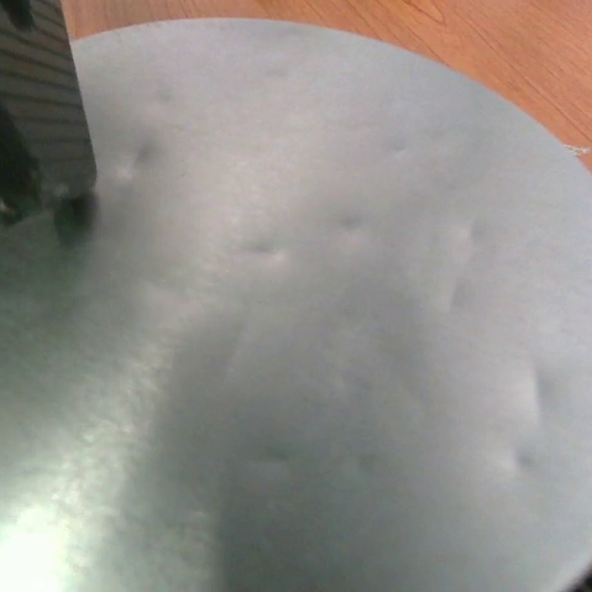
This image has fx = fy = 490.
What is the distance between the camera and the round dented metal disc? Depth: 4.3 centimeters.
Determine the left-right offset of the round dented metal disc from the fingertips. Looks like 0.8 centimeters to the right.
